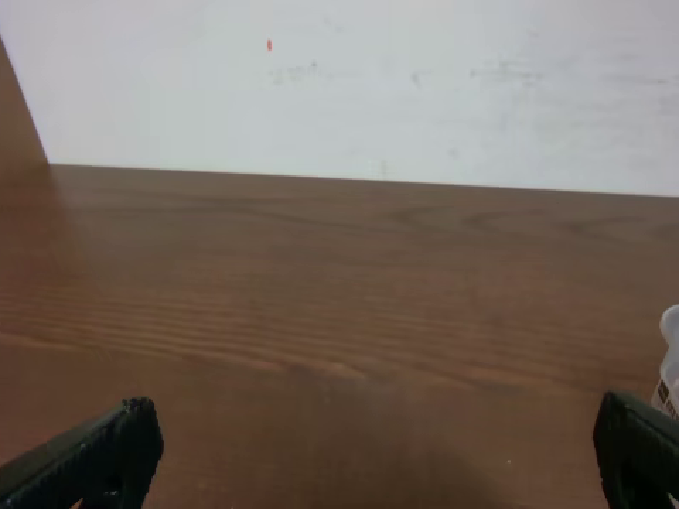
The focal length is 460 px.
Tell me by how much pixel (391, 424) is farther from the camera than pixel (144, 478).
Approximately 0.199 meters.
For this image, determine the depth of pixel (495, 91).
Approximately 0.534 meters.
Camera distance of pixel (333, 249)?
Approximately 0.472 meters.
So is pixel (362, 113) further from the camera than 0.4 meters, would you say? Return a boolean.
True
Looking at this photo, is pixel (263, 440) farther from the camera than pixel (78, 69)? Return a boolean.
False
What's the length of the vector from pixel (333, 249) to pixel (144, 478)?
Approximately 0.384 meters.
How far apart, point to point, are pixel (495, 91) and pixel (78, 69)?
Approximately 0.535 meters.
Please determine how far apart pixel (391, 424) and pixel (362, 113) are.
Approximately 0.405 meters.
